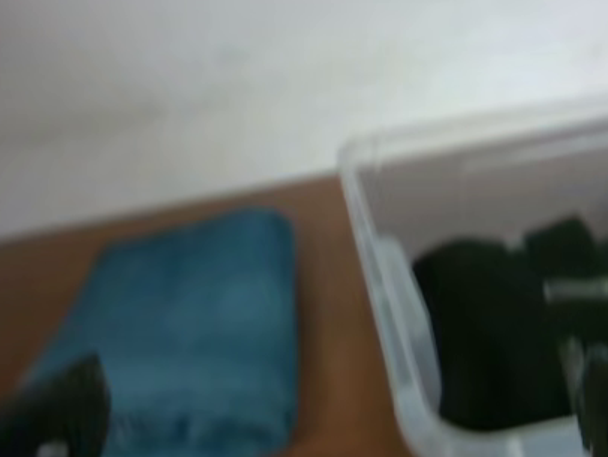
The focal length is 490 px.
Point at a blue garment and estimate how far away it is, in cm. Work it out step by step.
Location: (184, 309)
Opposite edges: (50, 346), (296, 338)
Span in pixels = √((296 − 50)² + (346 − 338)²) = 246 px
Actual span ≈ 17.6 cm
Depth = focal length × actual span ÷ span in pixels = 490 × 17.6 ÷ 246 = 35.1 cm
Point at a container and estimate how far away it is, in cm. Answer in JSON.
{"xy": [484, 177], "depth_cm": 39.9}
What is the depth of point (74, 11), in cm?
53.5
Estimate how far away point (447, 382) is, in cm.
27.3
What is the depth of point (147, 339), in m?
0.343
